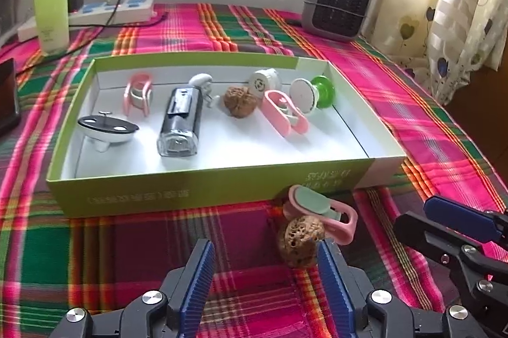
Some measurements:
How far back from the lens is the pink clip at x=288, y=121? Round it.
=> Maybe 21 centimetres.
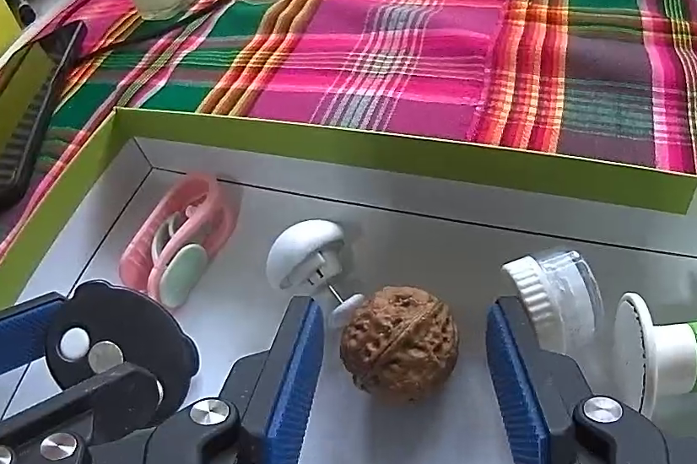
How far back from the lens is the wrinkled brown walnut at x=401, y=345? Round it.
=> Maybe 12 centimetres.
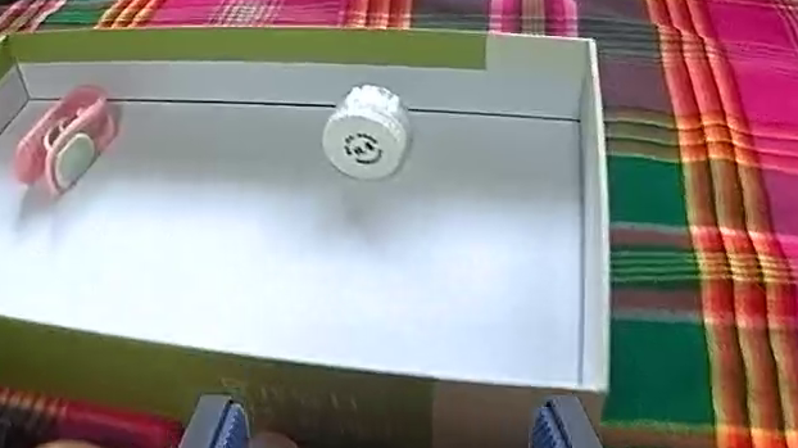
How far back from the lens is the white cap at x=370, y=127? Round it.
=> Maybe 25 centimetres.
